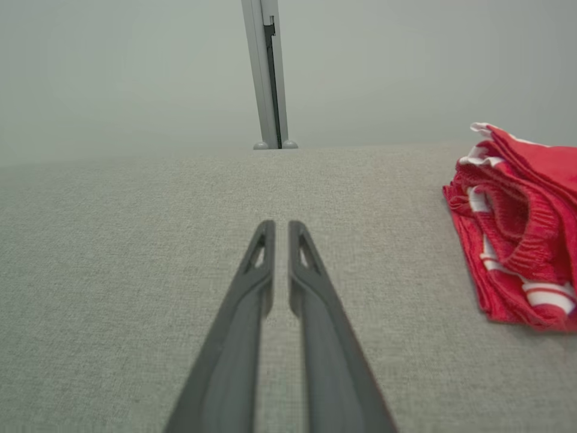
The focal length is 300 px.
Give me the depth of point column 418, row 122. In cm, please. around 64.2 cm
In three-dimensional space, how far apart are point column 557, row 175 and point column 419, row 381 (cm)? around 16.8 cm
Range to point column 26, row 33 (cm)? around 60.0 cm
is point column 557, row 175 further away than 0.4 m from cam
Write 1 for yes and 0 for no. 0
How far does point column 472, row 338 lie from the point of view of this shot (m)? around 0.179 m
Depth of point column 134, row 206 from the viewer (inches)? around 12.4 in
